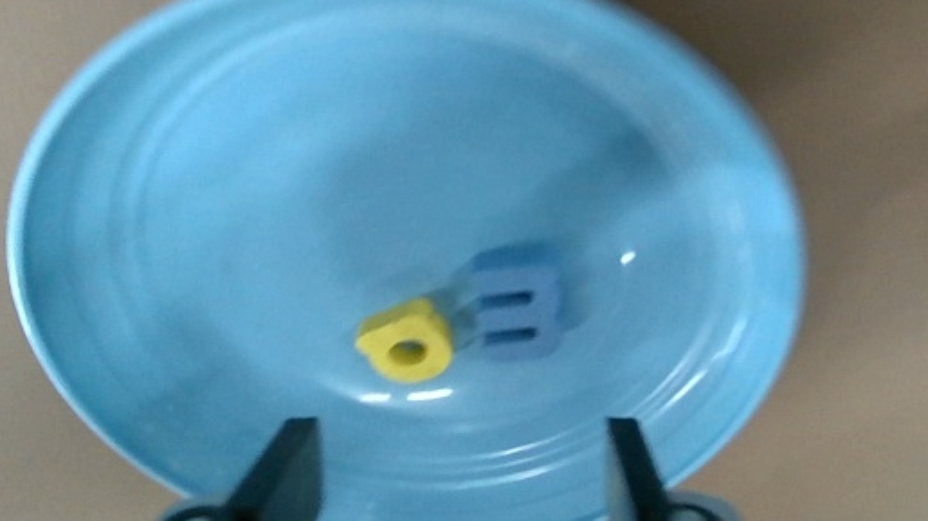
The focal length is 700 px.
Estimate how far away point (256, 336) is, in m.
0.205
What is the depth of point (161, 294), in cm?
19.2
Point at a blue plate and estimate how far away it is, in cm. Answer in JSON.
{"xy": [285, 159], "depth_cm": 17.6}
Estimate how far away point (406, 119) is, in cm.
17.0
